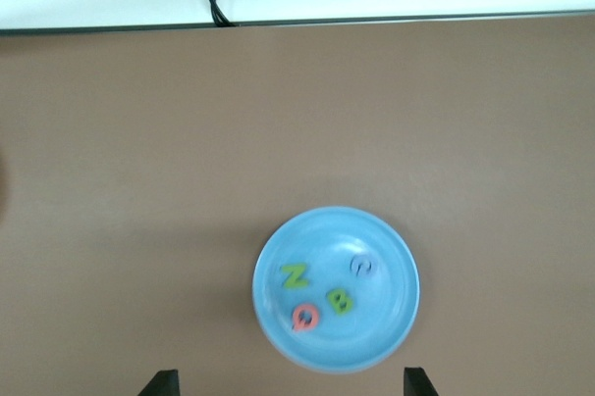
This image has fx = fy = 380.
how far left or right do the fingers have to go to be in line with the blue plate near <385, 316>

98 millimeters right.

Along the gripper's pointing direction, would the blue plate near <385, 316> lie beyond a 700 millimeters advance?

No.

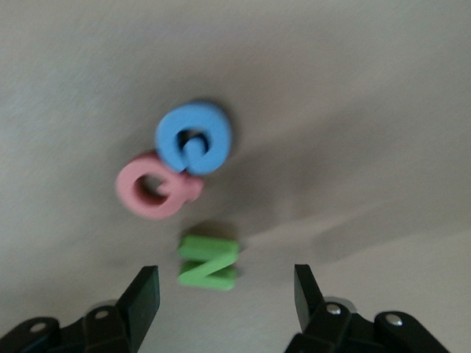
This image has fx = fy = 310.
how far left or right do the fingers have to go to be in line with the red round letter near <153, 186>

35 millimeters left.

